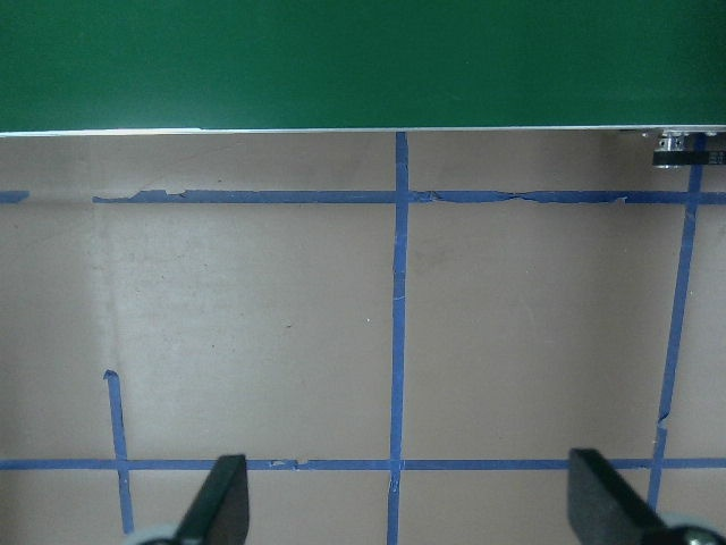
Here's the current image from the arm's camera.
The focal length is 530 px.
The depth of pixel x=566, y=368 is 45.9 centimetres.
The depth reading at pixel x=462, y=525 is 49.0 centimetres.
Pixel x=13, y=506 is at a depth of 48.1 centimetres.
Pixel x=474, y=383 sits 46.1 centimetres from the camera.
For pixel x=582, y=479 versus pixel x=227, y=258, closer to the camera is pixel x=582, y=479.
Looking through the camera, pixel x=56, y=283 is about 43.8 centimetres away.
